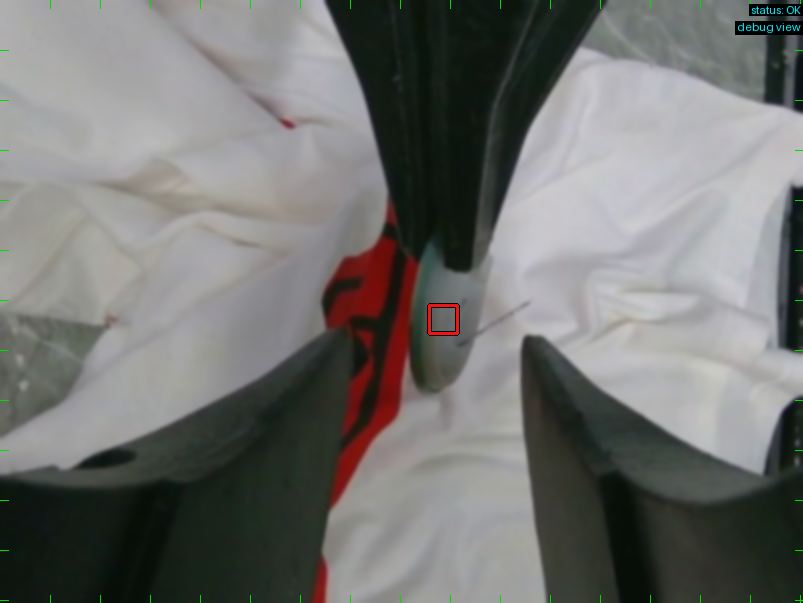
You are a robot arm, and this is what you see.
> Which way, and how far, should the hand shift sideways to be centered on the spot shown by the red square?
right 3 millimeters
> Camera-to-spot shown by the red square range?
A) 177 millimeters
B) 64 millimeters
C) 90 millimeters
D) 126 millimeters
D)
